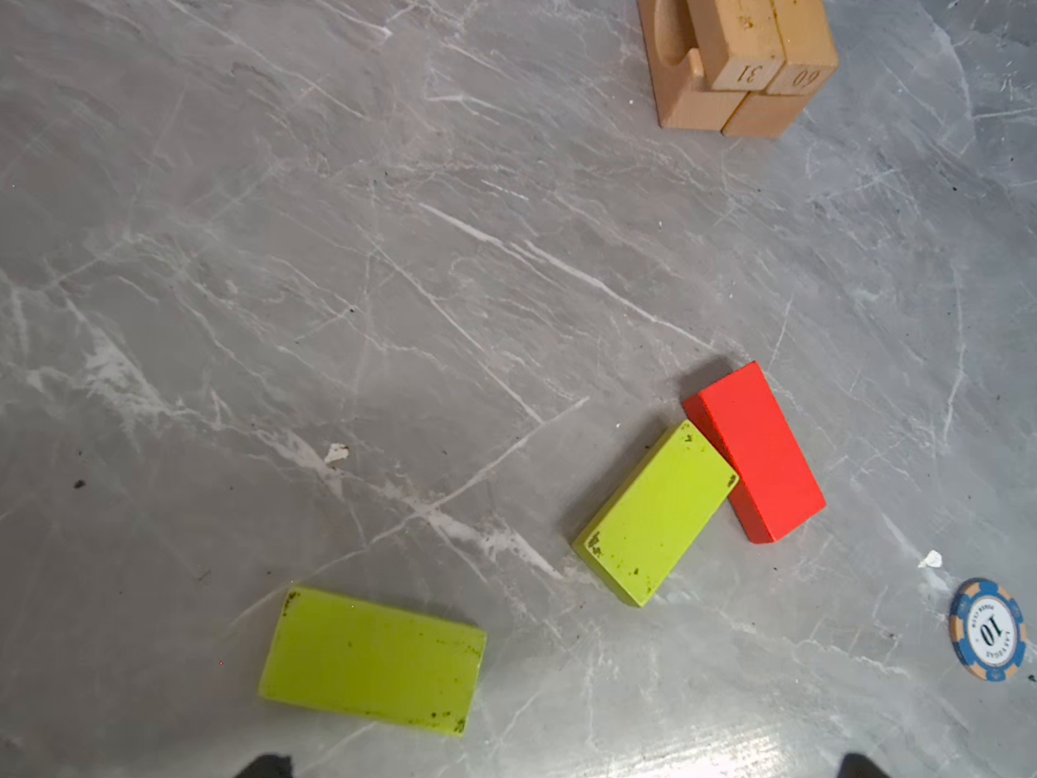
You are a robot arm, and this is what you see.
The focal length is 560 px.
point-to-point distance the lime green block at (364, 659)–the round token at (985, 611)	0.257 m
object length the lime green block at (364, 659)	0.059 m
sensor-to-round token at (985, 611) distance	0.246 m
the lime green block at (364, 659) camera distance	0.165 m
